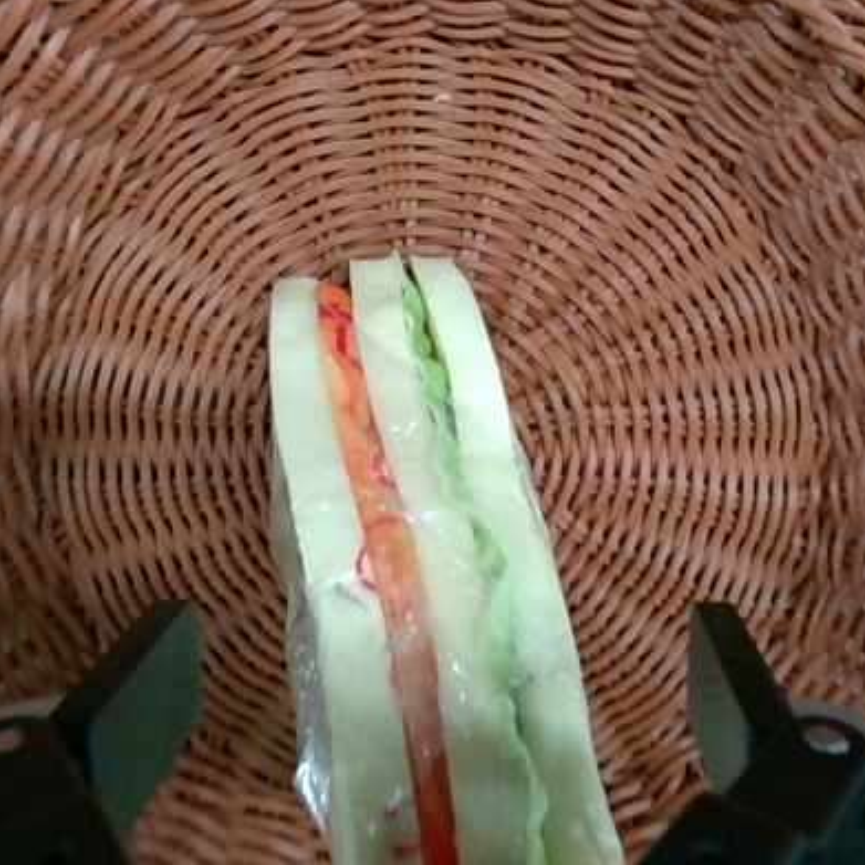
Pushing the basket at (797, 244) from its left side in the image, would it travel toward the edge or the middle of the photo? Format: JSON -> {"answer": "the edge"}
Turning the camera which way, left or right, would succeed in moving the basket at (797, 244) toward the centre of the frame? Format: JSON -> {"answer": "right"}
